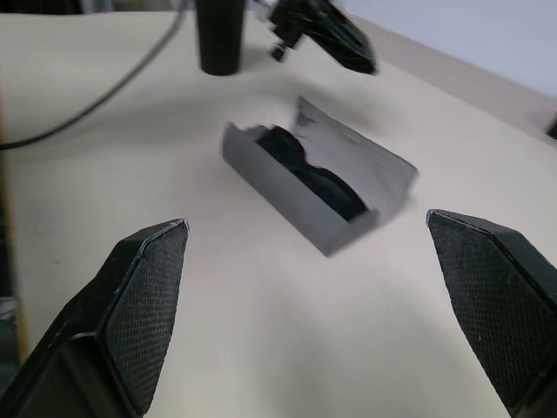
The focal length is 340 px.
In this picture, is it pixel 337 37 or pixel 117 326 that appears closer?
pixel 117 326

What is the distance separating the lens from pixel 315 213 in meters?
0.26

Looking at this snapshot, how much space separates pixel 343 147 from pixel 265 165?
8.2 centimetres

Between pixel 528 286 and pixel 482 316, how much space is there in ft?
0.05

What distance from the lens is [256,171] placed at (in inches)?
11.91

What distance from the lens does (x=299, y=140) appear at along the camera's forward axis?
35.1cm

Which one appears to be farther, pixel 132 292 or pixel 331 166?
pixel 331 166

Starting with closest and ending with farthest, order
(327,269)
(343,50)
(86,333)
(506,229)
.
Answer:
1. (86,333)
2. (506,229)
3. (327,269)
4. (343,50)

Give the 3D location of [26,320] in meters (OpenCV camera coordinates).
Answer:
(-0.148, 0.066, 0.202)

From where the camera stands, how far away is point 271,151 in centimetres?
31.0

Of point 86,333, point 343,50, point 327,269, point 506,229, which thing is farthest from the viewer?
point 343,50

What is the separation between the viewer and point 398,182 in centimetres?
29.0

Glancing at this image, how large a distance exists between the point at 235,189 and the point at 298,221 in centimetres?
7.0

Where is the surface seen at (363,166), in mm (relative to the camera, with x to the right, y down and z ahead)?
(79, -37, 309)

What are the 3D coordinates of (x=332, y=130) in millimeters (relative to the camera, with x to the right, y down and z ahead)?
(56, -76, 333)

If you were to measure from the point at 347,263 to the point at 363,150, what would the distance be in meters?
0.11

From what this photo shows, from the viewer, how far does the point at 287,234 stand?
27.4 centimetres

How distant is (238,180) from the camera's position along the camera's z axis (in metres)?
0.32

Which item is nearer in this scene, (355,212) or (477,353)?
(477,353)

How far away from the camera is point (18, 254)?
234 mm

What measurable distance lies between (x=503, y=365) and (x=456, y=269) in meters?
0.03

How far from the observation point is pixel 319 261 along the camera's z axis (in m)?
0.26

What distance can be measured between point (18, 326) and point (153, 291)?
18.4 centimetres
